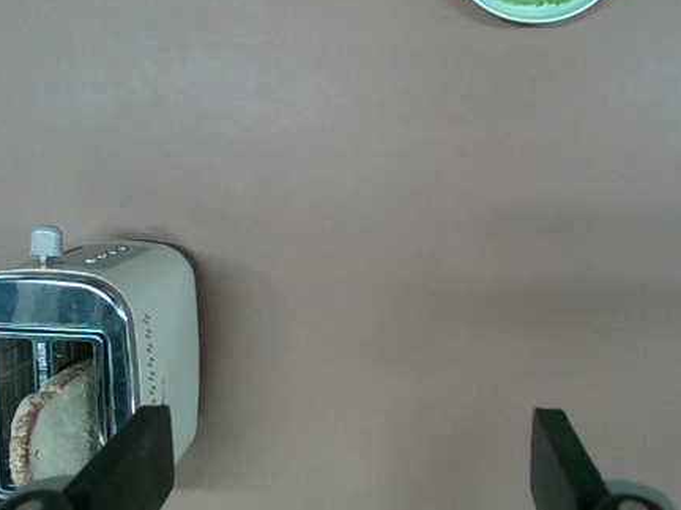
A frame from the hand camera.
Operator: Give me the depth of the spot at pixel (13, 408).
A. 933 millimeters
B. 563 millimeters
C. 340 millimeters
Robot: B. 563 millimeters
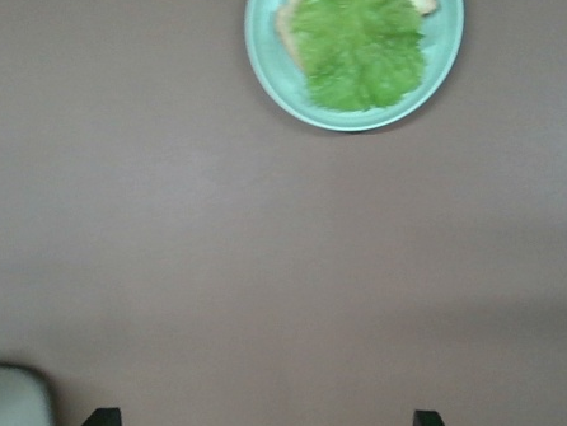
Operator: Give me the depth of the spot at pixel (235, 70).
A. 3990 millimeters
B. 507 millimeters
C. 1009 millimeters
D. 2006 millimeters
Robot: B. 507 millimeters
